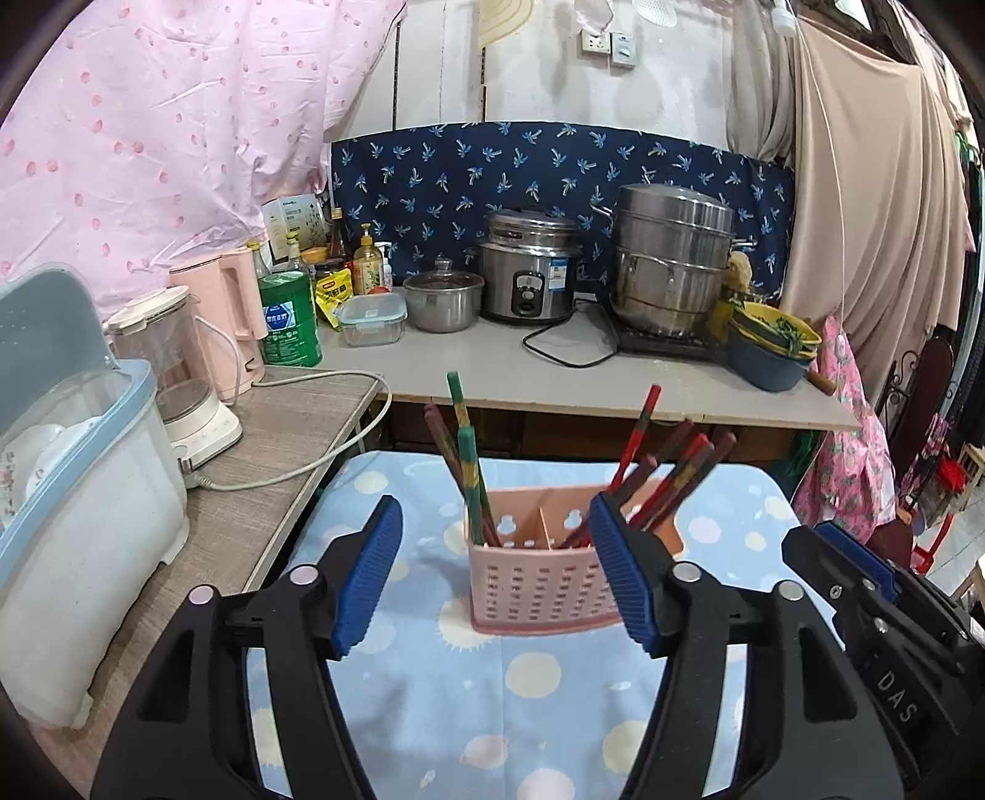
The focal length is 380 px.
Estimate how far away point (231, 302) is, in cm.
47.9
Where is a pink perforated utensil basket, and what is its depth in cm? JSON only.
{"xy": [531, 587], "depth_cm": 27.0}
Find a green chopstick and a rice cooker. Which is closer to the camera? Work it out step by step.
Green chopstick: at (466, 434), depth: about 18.5 cm
Rice cooker: at (531, 251), depth: about 78.4 cm
Compare the depths: 18.5 < 78.4
Answer: green chopstick
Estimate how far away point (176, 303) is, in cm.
34.9
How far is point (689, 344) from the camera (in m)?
0.76
